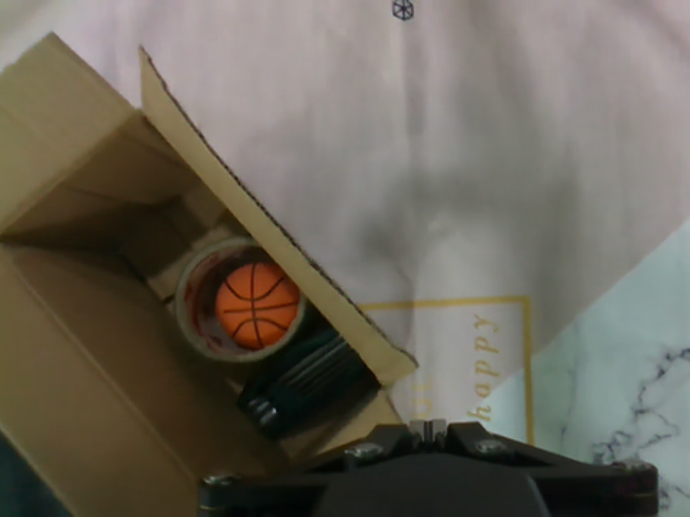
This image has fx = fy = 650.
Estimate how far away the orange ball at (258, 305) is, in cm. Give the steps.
Actual size ≈ 5.2 cm
Endpoints: (229, 276), (285, 332)
Size in pixels = √((285 − 229)² + (332 − 276)²) = 79 px
Distance = focal length × actual size / size in pixels = 650 × 5.2 / 79 = 42.8 cm
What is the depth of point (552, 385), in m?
0.48
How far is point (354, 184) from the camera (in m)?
0.49
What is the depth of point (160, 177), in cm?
42.7
